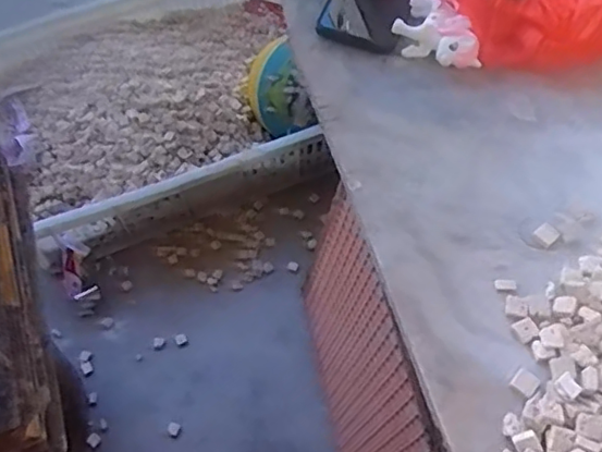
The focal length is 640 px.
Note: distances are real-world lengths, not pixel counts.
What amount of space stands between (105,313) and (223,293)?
0.619 feet

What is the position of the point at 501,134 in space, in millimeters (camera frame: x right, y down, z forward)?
(177, -81, 568)

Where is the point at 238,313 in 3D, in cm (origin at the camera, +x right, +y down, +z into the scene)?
(-9.8, 13.6, 100.9)

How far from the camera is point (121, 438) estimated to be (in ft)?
3.018

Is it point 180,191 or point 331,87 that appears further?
point 180,191

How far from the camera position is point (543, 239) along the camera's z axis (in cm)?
52.3

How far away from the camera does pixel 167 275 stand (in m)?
1.047

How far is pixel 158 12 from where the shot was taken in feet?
3.698

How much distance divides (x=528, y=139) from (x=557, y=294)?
0.473ft

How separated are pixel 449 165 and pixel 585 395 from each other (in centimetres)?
20.9

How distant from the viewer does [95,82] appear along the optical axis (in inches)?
40.30

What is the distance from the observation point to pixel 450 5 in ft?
2.012

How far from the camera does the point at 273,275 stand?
3.437 feet

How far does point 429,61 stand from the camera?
0.615 m

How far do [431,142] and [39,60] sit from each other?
771mm

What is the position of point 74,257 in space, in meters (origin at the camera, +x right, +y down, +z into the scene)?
(-0.339, 0.047, 0.950)

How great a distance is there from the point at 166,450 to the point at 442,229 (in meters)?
0.586

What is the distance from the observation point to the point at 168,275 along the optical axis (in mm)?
1048

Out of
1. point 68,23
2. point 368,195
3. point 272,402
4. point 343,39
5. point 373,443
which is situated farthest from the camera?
point 68,23

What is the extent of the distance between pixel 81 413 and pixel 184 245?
0.309 meters

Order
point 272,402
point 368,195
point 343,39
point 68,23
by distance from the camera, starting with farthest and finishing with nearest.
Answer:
1. point 68,23
2. point 272,402
3. point 343,39
4. point 368,195

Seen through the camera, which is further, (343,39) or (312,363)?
(312,363)

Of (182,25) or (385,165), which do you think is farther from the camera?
(182,25)
